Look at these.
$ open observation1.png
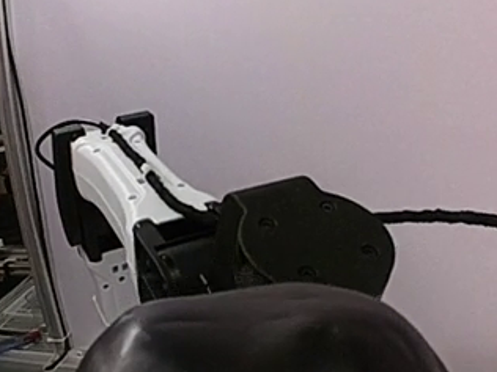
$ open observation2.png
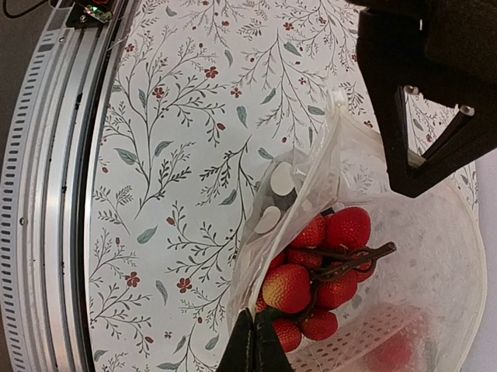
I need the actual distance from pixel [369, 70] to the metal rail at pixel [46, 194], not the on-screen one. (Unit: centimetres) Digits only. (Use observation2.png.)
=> 35.8
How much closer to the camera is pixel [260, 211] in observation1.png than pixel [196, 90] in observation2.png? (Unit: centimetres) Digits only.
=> 13.2
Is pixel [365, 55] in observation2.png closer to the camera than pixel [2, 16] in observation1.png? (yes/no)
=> Yes.
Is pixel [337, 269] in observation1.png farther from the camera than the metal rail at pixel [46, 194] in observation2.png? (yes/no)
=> No.
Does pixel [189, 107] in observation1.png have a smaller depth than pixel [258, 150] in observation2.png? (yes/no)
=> No.
